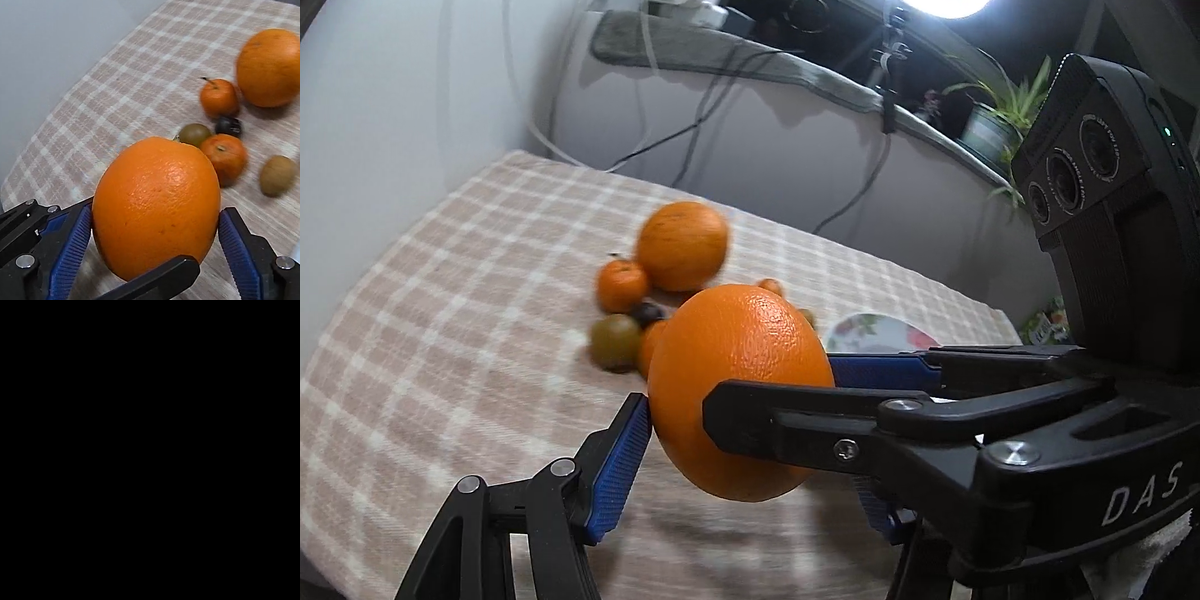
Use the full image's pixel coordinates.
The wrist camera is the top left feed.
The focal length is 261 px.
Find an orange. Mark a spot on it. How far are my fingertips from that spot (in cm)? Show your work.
Where the fingertips would meet: at (154, 216), depth ~ 12.9 cm
Orange: at (156, 207), depth ~ 10.3 cm
Forward = object depth - fingertip depth = 10.3 - 12.9 = -2.6 cm
Right of the fingertips ~ 0.0 cm
Down from the fingertips ~ -1.1 cm
Straight-line distance = sqrt(forward**2 + right**2 + down**2) = sqrt((-2.6)**2 + 0.0**2 + (-1.1)**2) = 2.8 cm
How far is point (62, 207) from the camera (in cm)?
26.3
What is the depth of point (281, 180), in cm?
16.6
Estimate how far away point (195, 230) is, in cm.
10.5
